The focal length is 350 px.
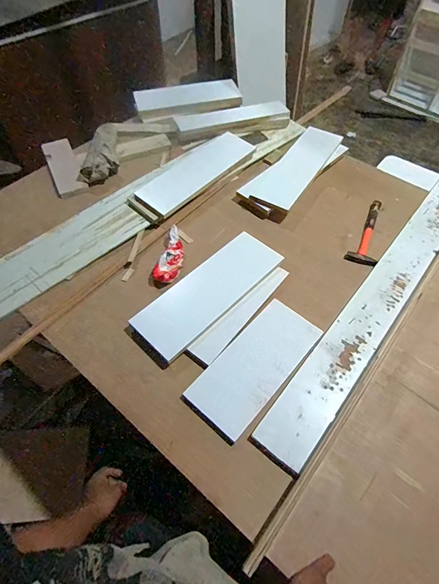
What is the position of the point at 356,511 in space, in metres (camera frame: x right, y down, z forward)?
(0.284, 0.457, 0.725)

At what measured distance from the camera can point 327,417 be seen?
30.92 inches

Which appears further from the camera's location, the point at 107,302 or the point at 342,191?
the point at 342,191

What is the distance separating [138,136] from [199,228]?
554 millimetres

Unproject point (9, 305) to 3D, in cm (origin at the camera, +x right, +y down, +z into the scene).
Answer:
(-58.6, 3.7, 97.6)

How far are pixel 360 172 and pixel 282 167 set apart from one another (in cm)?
28.5

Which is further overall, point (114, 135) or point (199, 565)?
point (114, 135)

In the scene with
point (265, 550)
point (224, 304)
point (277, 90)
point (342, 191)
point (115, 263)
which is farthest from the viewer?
point (277, 90)

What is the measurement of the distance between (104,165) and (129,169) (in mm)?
116

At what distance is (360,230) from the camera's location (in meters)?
1.149

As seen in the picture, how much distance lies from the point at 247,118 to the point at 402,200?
2.206 feet

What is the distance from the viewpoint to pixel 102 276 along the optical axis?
1.038m

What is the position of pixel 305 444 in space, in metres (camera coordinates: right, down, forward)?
(0.184, 0.327, 0.750)

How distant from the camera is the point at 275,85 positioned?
1807 millimetres

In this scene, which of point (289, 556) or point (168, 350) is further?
point (168, 350)

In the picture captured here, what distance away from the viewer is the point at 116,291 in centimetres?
100.9

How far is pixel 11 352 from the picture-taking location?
2.974 feet

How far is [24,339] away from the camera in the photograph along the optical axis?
92.3 centimetres

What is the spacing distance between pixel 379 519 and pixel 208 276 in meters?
0.684

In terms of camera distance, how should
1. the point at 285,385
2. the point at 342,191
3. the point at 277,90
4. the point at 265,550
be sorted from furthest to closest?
the point at 277,90 > the point at 342,191 > the point at 285,385 > the point at 265,550

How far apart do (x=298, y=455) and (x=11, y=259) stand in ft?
3.143

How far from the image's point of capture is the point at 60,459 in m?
0.805

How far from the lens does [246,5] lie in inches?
60.66
